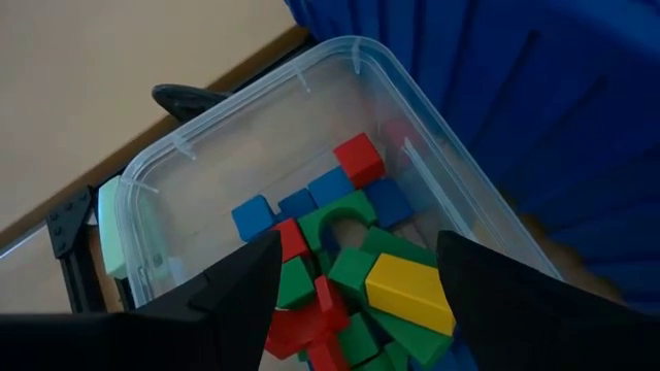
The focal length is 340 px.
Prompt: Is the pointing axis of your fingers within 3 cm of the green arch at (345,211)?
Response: Nope.

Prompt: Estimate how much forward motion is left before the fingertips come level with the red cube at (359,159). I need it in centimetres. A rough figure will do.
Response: About 17 cm.

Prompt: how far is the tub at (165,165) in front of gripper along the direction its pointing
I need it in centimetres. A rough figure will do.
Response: That'd be 11 cm.

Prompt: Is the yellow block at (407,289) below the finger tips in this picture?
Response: Yep.

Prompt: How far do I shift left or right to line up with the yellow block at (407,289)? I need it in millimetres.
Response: Should be 40 mm right.

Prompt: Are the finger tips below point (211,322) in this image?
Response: Nope.

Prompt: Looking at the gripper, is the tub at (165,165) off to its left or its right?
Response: It's left for the tub at (165,165).

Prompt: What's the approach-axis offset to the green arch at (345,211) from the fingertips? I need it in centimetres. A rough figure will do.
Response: 17 cm or so.

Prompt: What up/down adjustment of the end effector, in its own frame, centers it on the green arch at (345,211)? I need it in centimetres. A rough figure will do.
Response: Move 6 cm down.

